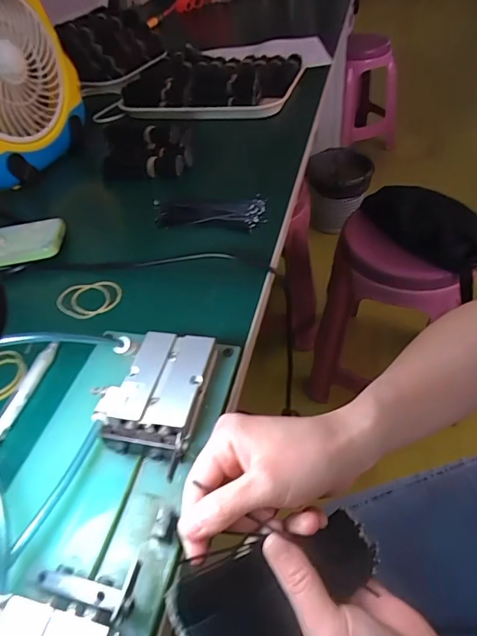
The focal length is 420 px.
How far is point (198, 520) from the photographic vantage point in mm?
224

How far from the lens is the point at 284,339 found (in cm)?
126.1

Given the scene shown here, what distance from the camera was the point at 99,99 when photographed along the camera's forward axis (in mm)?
827

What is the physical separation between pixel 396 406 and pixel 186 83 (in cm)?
65.5

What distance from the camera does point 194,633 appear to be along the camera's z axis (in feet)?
0.690

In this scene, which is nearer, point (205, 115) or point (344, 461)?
point (344, 461)

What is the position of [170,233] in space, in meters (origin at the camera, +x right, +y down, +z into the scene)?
(-0.076, -0.095, 0.473)

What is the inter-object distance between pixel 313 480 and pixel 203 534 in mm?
65

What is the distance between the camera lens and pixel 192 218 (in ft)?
1.555

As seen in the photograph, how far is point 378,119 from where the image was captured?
2090 mm

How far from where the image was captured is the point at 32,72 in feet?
1.820

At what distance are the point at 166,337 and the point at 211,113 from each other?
0.486 m

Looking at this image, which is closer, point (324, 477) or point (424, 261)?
point (324, 477)

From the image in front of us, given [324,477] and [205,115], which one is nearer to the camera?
[324,477]

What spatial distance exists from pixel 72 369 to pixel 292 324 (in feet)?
3.189

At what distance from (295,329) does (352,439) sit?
3.375 ft

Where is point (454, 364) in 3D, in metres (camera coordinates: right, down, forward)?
(0.158, 0.034, 0.308)

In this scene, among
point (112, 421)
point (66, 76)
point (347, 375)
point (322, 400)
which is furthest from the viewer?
point (322, 400)

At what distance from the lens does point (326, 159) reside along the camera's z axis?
1598 mm

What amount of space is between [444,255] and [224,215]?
0.506 metres

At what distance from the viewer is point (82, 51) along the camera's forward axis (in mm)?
803

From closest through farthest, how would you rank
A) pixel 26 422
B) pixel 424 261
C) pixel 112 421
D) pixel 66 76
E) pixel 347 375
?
1. pixel 112 421
2. pixel 26 422
3. pixel 66 76
4. pixel 424 261
5. pixel 347 375

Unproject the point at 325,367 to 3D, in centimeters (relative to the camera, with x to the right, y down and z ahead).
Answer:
(22.4, 12.7, 109.2)
